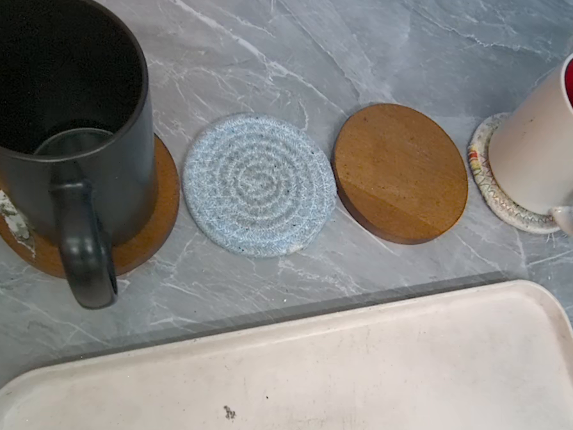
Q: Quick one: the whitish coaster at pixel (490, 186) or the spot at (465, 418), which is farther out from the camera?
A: The whitish coaster at pixel (490, 186).
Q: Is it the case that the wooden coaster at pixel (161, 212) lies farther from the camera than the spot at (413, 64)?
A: No.
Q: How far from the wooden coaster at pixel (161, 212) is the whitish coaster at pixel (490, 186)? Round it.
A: 26 cm.
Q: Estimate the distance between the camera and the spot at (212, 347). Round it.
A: 25 cm.
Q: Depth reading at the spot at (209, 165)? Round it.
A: 30 cm.
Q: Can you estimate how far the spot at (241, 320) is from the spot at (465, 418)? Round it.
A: 16 cm.
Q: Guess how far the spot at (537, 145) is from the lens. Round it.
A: 31 cm.
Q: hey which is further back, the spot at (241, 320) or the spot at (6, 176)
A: The spot at (241, 320).
